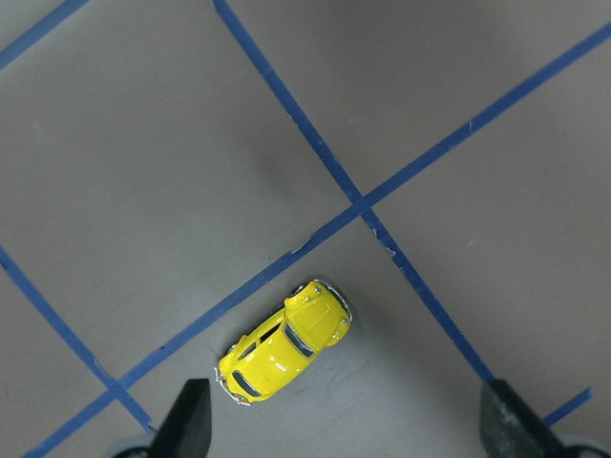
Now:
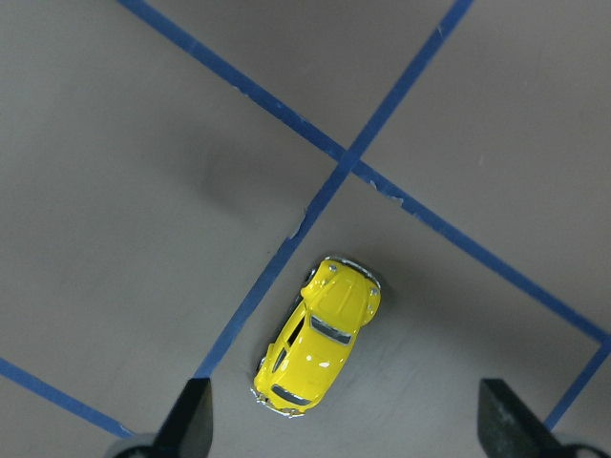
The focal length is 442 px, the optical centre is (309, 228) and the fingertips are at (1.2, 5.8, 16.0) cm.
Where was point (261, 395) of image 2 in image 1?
[221, 375]
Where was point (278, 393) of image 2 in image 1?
[236, 379]
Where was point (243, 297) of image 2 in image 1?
[236, 288]
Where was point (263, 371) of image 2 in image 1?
[231, 356]
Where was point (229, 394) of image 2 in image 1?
[194, 366]
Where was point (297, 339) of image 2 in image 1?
[268, 339]
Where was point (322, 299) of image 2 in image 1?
[300, 312]
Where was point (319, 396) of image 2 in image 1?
[269, 393]
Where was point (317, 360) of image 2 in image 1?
[278, 362]
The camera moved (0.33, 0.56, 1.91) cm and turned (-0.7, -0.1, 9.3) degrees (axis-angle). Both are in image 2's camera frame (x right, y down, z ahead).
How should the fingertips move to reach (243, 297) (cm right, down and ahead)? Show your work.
Same point in image 1: (236, 288)
Lens distortion: small
Without the rotation = (236, 288) rotated by (0.7, 0.1, -9.3) degrees = (247, 293)
Shift in x = 247 - 243 = 4 px, too small to triangulate
Estimated depth ~ 30.2 cm
Right of the camera = (x - centre x) * depth / focal length = (243 - 309) * 30.2 / 442 = -4.5 cm
Down from the camera = (y - centre y) * depth / focal length = (297 - 228) * 30.2 / 442 = 4.7 cm
Offset = (right, down, depth) - fingertips = (-4.5, 4.7, 30.2) - (1.2, 5.8, 16.0) = (-5.7, -1.1, 14.2) cm
Would the fingertips close on that exact spot? no
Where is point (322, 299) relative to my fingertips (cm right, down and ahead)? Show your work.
Same point in image 1: (300, 312)
Lens distortion: small
Without the rotation = (300, 312) rotated by (0.7, 0.1, -9.3) degrees = (314, 307)
Shift in x = 314 - 322 = -8 px, too small to triangulate
Estimated depth ~ 27.8 cm
Right of the camera = (x - centre x) * depth / focal length = (322 - 309) * 27.8 / 442 = 0.8 cm
Down from the camera = (y - centre y) * depth / focal length = (299 - 228) * 27.8 / 442 = 4.5 cm
Offset = (right, down, depth) - fingertips = (0.8, 4.5, 27.8) - (1.2, 5.8, 16.0) = (-0.4, -1.3, 11.8) cm
Would the fingertips close on that exact spot? no
